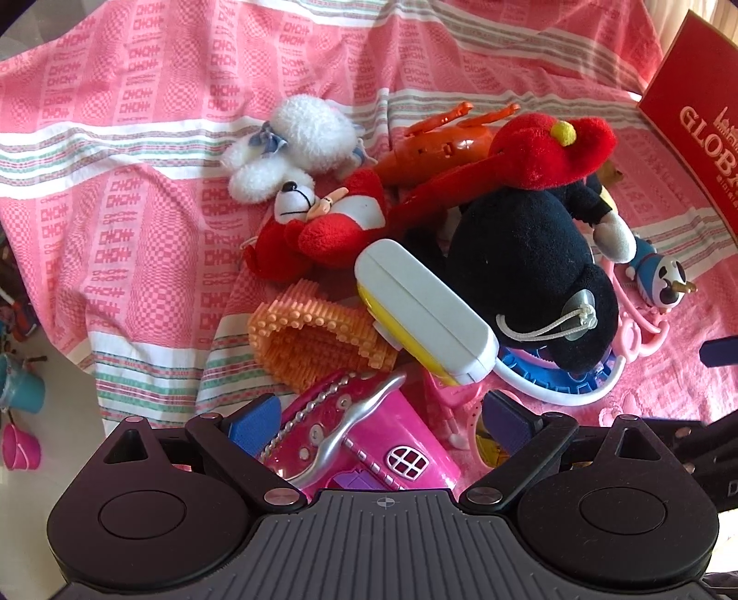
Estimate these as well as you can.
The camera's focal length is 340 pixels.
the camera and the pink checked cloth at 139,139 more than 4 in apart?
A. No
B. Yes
B
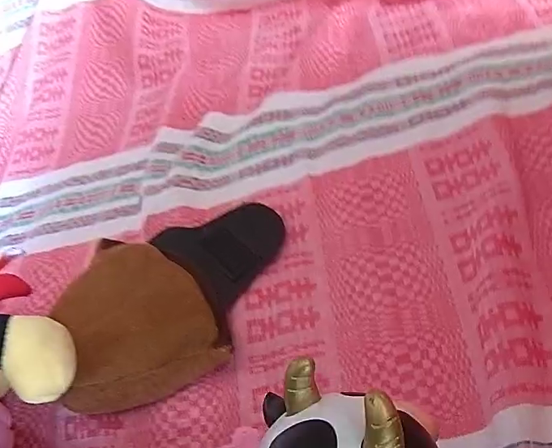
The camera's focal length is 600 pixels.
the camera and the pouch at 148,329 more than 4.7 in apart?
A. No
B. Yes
B
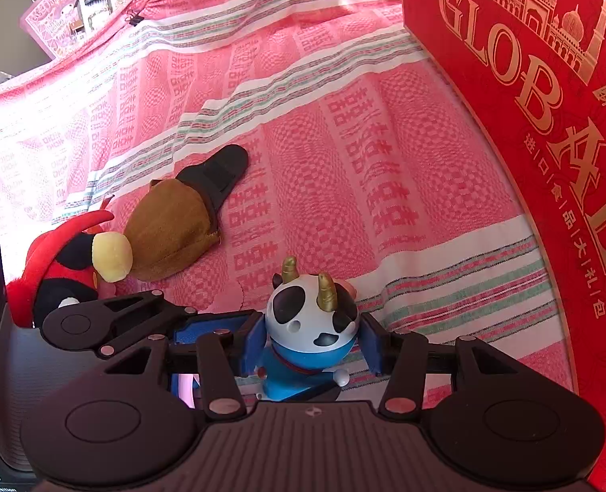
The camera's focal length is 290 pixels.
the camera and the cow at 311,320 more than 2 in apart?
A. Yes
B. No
A
